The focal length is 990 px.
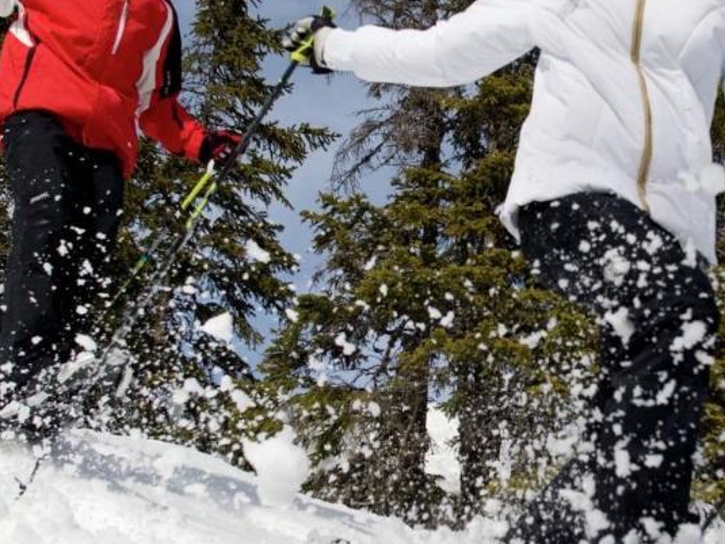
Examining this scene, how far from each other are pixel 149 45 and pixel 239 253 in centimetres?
1198

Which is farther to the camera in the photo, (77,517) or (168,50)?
(168,50)

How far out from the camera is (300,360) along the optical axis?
12119 mm

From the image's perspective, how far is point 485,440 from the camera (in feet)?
33.2

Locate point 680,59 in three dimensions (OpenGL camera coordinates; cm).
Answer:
(89, 60, -268)

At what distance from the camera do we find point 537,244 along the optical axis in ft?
8.91

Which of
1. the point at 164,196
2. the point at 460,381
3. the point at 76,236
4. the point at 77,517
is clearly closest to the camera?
the point at 77,517

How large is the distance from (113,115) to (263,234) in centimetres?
1283

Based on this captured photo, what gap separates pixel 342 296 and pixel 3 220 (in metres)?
7.43

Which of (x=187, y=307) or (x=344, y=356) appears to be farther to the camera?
(x=187, y=307)

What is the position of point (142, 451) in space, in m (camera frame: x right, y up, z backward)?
(-1.17, -0.97, -5.64)

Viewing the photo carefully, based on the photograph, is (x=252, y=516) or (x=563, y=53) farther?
(x=252, y=516)

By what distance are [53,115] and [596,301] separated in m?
2.79

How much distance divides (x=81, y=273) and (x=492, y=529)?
2252mm

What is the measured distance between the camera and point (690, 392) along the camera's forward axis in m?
2.37

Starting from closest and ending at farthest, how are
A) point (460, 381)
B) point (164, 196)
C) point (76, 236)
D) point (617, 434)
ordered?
point (617, 434), point (76, 236), point (460, 381), point (164, 196)

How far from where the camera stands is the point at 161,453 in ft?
18.9

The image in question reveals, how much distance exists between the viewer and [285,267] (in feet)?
56.2

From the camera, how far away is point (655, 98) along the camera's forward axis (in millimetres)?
2629

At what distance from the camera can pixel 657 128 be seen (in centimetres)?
259

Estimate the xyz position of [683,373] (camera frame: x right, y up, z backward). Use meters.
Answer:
(0.80, -0.25, -2.38)

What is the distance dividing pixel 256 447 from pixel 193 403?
10934 millimetres

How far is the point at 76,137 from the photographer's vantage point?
14.7ft
